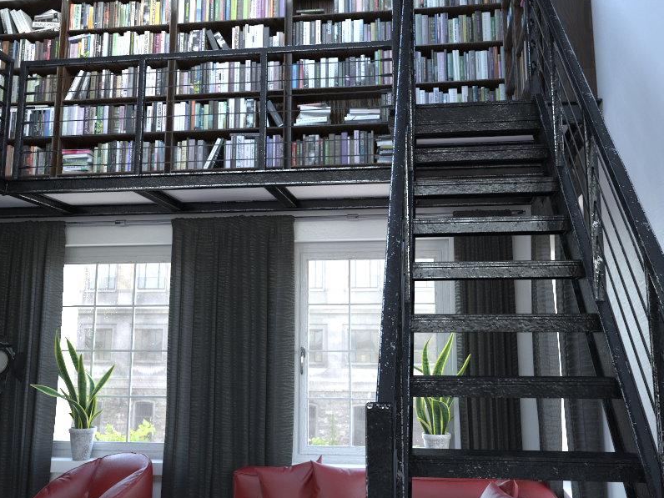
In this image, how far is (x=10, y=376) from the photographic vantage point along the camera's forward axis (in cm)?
558

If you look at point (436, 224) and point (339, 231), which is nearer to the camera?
point (436, 224)

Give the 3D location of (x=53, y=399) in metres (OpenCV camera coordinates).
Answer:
(-2.07, 1.12, 5.57)

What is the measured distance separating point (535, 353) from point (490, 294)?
0.55m

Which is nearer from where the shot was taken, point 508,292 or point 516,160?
point 516,160

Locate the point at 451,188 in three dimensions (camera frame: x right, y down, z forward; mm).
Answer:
(456, -230, 2811)

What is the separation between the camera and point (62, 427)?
18.9 feet

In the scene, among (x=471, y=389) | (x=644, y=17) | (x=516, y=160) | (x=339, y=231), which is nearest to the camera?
(x=471, y=389)

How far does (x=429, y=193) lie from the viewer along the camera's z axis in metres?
2.82

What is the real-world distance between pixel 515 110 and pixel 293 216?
2466mm

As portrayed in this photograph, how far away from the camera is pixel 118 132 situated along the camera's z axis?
555 cm

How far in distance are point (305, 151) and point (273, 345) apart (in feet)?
4.67

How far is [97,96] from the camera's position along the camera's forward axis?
221 inches

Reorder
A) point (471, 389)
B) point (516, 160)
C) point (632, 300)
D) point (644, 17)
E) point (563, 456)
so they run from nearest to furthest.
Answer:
point (563, 456)
point (471, 389)
point (644, 17)
point (632, 300)
point (516, 160)

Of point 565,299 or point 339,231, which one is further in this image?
point 339,231

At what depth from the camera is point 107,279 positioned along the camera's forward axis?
585 centimetres

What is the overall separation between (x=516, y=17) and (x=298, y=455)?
3370 millimetres

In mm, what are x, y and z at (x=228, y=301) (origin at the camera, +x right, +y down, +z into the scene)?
(-750, 380, 5415)

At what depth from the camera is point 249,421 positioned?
5300mm

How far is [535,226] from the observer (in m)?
2.57

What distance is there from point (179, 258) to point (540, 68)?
3.14 metres

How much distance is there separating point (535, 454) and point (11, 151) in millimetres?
5000

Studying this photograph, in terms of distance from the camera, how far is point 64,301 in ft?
19.3
